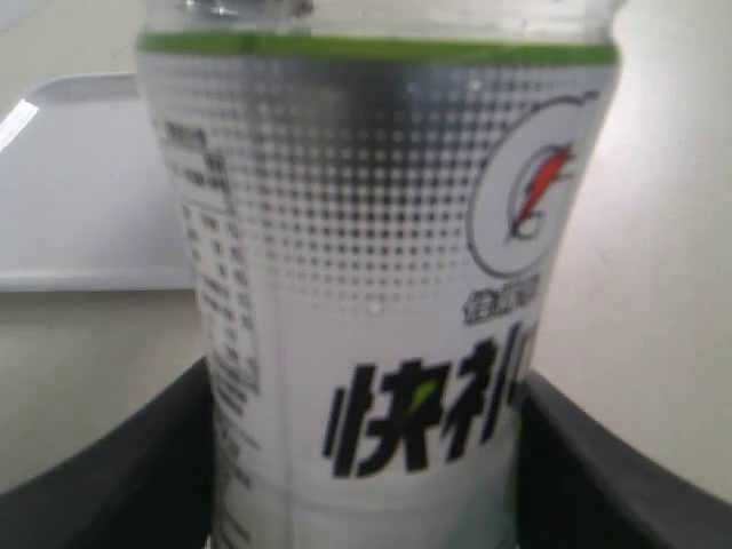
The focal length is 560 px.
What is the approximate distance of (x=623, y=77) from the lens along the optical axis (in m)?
0.35

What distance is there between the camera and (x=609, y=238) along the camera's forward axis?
25.9 cm

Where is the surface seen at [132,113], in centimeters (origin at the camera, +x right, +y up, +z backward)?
(-15.3, 8.9, -37.3)

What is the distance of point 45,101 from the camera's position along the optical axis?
0.39 m

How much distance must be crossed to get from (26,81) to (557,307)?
415 mm

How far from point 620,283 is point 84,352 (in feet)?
0.76

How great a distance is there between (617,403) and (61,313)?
0.781 ft

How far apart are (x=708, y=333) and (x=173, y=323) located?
219 mm

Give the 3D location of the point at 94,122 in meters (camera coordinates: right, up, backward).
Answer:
(-0.176, 0.082, -0.370)

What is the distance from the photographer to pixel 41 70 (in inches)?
17.36

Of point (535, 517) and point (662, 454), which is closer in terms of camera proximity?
point (535, 517)

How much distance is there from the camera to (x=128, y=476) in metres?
0.07

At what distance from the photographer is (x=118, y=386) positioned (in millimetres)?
230

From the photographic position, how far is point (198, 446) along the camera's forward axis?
0.293 ft

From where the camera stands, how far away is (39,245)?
0.29 meters

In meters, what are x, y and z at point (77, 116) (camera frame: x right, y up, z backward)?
(-0.191, 0.089, -0.378)

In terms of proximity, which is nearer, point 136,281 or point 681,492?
point 681,492

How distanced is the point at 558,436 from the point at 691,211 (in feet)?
0.75

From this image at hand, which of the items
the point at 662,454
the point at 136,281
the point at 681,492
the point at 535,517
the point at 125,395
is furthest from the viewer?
the point at 136,281

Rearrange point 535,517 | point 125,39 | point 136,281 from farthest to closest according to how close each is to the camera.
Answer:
point 125,39 → point 136,281 → point 535,517

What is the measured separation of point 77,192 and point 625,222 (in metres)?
0.29

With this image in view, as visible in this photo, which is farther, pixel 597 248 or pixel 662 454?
pixel 597 248

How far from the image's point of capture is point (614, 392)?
20.6cm
